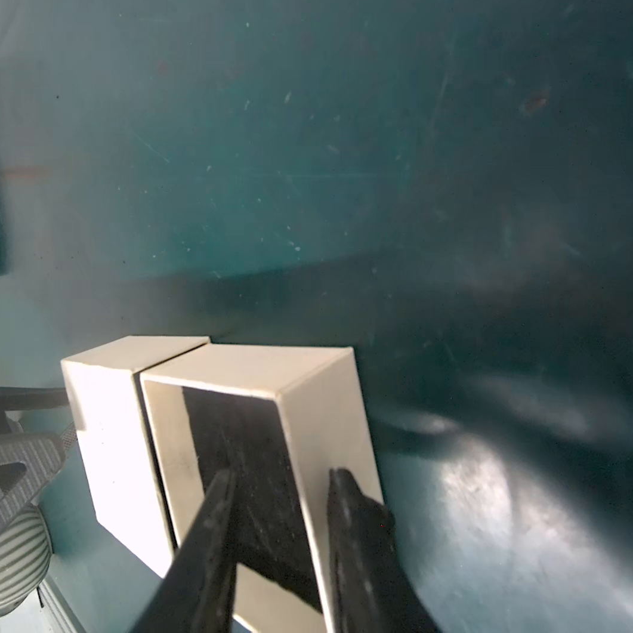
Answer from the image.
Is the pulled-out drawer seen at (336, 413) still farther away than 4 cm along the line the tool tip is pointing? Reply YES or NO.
NO
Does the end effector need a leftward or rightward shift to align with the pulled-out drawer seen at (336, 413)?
right
